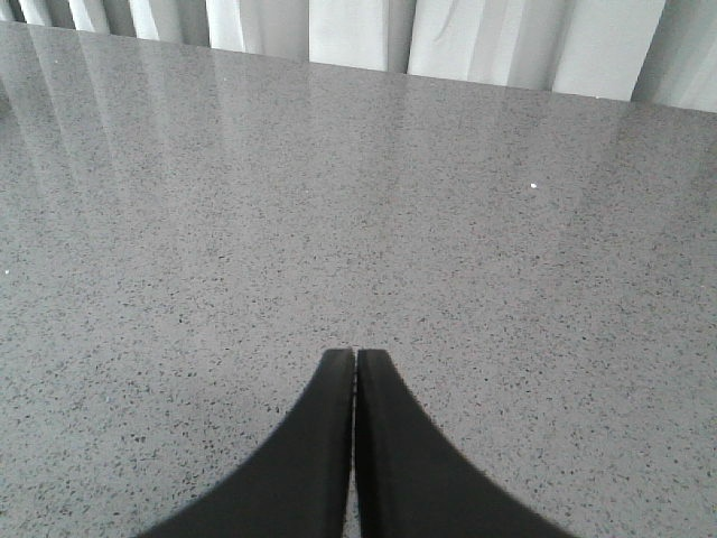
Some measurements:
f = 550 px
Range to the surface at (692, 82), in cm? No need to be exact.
65 cm

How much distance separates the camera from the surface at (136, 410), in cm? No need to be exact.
35 cm

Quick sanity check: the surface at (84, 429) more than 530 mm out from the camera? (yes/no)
No

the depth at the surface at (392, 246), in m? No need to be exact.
0.47 m

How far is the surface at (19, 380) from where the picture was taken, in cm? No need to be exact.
36 cm

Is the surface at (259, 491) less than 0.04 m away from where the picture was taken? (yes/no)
No

